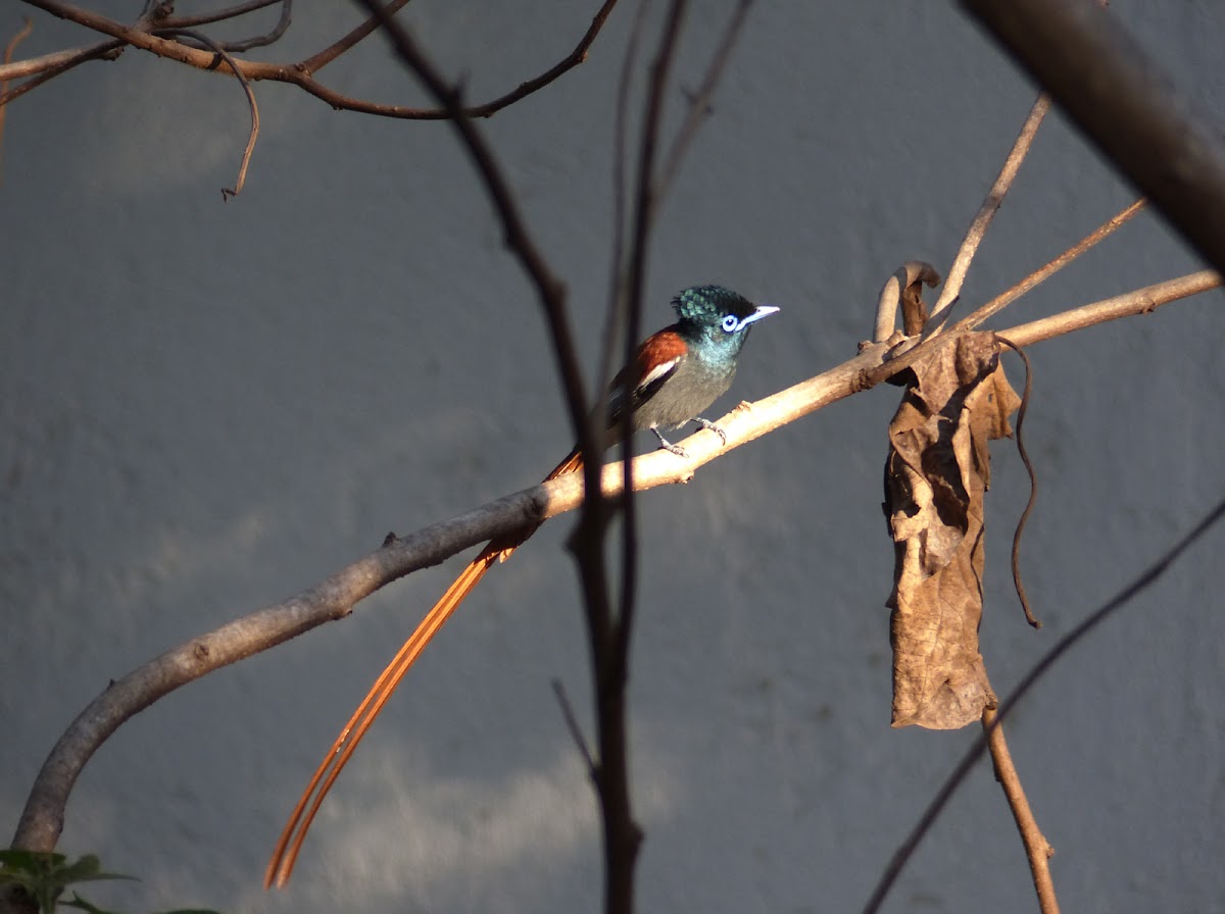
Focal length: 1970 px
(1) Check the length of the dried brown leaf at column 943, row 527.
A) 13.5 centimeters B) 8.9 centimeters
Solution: A
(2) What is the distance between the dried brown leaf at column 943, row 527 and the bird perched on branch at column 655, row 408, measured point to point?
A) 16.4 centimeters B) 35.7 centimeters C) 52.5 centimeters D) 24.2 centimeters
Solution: D
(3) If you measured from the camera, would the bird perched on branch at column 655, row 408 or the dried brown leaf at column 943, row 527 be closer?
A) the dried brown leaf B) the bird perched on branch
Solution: A
